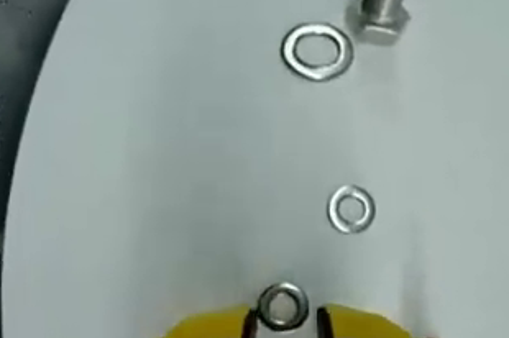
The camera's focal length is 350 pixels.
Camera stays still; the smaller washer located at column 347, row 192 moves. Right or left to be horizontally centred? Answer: left
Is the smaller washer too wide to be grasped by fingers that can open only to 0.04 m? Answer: No.
